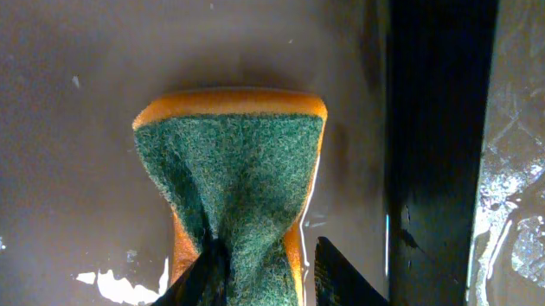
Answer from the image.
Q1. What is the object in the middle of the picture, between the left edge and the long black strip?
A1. It is a scouring sponge.

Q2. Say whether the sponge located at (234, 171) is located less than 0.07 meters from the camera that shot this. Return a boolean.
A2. false

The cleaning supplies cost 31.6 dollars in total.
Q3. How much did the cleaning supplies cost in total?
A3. The cleaning supplies cost 31.6 dollars.

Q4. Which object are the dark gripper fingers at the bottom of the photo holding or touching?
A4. The green and orange sponge

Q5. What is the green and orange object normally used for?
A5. Scrubbing and washing dishes

